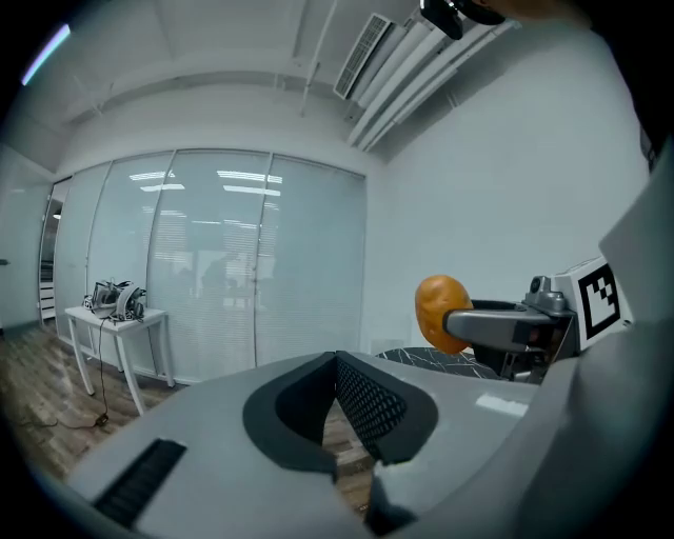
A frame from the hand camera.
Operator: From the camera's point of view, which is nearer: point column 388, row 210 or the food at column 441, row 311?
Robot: the food at column 441, row 311
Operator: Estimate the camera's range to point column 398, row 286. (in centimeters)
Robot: roughly 152.2 centimeters
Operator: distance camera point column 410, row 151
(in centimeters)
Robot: roughly 143.0 centimeters
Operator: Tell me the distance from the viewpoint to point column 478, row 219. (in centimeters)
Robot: roughly 82.9 centimeters
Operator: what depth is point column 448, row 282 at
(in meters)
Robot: roughly 0.147 meters
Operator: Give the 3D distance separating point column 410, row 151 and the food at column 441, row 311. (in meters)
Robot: roughly 2.019 meters
